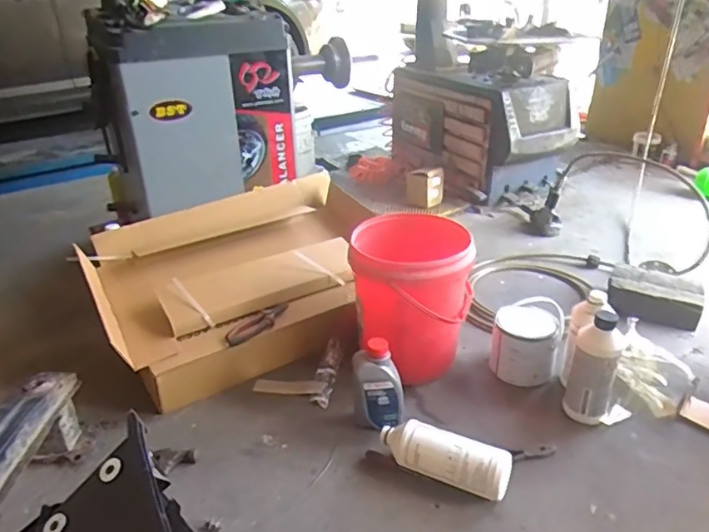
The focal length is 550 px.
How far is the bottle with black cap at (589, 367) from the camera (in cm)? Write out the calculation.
Edges: (607, 310), (580, 423)
True size ≈ 23.7 cm
Size in the image = √((607 - 580)² + (423 - 310)²) = 116 px
Depth = focal length × true size / size in the image = 550 × 23.7 / 116 = 112.4 cm
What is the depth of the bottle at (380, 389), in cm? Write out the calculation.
Edges: (373, 337), (380, 430)
True size ≈ 18.6 cm
Size in the image = √((380 - 373)² + (430 - 337)²) = 93 px
Depth = focal length × true size / size in the image = 550 × 18.6 / 93 = 110.0 cm
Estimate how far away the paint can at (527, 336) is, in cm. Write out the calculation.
Edges: (528, 297), (528, 387)
True size ≈ 20.9 cm
Size in the image = 387 - 297 = 90 px
Depth = focal length × true size / size in the image = 550 × 20.9 / 90 = 127.7 cm
